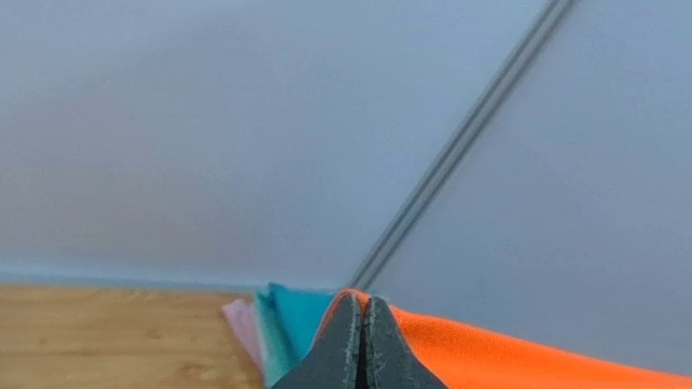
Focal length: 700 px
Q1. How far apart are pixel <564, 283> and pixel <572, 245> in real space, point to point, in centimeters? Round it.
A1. 6

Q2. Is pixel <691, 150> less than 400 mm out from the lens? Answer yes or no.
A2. No.

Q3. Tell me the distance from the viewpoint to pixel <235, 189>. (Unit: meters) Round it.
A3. 1.02

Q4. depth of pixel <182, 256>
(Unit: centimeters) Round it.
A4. 106

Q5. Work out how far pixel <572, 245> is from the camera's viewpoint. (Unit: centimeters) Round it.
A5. 103

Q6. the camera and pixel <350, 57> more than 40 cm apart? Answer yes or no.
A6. Yes.

